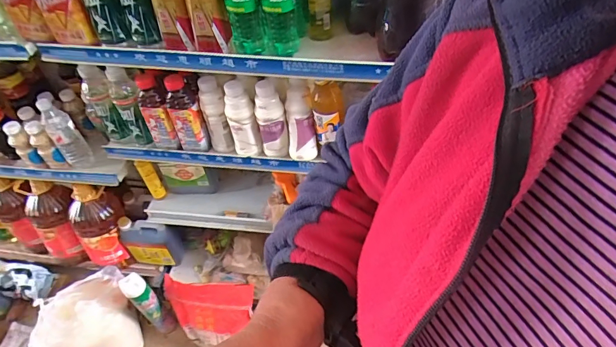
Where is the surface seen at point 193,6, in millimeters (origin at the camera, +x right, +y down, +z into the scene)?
(-201, -292, 716)

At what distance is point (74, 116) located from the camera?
120.4 cm

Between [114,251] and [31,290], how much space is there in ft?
1.197

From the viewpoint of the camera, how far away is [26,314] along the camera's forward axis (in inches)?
57.32

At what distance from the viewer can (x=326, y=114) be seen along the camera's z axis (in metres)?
0.853

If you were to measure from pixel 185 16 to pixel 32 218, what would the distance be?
950 millimetres

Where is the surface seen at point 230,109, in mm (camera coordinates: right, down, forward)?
(-167, -138, 880)

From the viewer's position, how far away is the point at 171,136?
0.973 metres

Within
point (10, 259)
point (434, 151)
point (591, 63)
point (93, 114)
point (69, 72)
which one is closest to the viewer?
point (591, 63)

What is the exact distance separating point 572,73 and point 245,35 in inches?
25.54

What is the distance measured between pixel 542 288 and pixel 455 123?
0.099 m

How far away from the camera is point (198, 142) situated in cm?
96.9

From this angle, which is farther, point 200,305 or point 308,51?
point 200,305

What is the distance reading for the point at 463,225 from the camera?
0.204m

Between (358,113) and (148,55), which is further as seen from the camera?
(148,55)

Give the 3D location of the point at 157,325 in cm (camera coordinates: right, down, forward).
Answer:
(-48.6, 49.0, 132.2)

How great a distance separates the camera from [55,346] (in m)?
1.179

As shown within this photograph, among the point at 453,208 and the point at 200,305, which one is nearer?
the point at 453,208

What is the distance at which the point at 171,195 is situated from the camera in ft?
4.111

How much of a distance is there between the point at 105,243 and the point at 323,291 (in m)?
1.168

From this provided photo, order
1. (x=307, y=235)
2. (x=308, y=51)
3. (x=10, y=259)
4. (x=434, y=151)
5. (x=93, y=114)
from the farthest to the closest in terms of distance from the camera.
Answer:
(x=10, y=259), (x=93, y=114), (x=308, y=51), (x=307, y=235), (x=434, y=151)

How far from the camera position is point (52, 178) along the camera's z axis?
119.6 centimetres

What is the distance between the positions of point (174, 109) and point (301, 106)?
29.0cm
